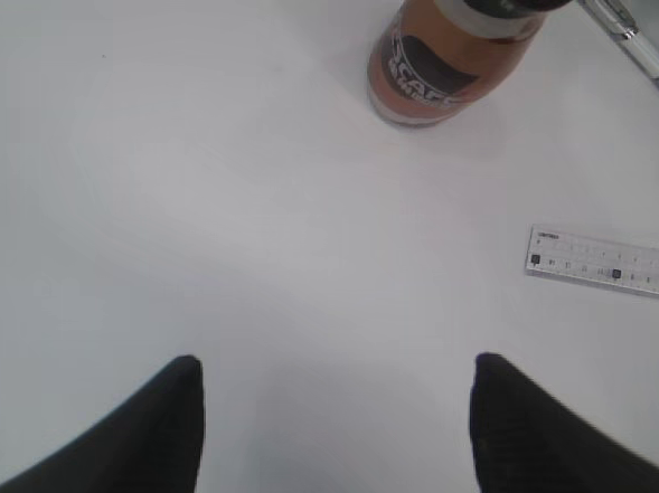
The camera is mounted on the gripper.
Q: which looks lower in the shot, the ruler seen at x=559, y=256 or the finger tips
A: In the shot, the finger tips appear lower than the ruler seen at x=559, y=256.
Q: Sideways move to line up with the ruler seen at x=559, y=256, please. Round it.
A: Lining my fingers up with the ruler takes a sideways move of 13 centimetres to the right.
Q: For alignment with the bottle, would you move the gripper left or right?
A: The bottle is positioned to the gripper's right.
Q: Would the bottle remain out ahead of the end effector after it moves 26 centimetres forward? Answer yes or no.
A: no
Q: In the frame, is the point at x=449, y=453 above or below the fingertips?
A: The point at x=449, y=453 appears below the fingertips in the frame.
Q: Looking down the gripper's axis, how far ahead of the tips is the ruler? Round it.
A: Along where the gripper points, the separation between its tips and the ruler is 21 centimetres.
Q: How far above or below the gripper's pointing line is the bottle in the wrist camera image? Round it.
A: To bring the jaws onto the bottle vertically in the wrist view, the gripper should travel 7 centimetres up.
